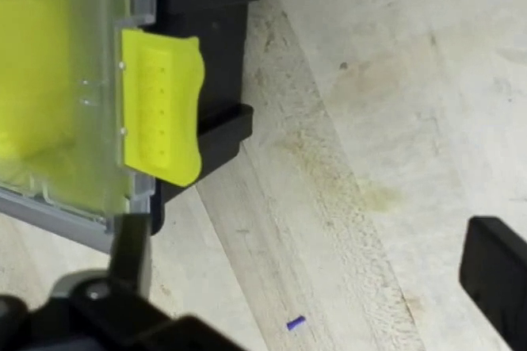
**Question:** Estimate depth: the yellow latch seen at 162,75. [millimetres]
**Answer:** 185 millimetres from the camera.

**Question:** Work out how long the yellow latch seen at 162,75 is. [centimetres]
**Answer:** Roughly 4.8 centimetres.

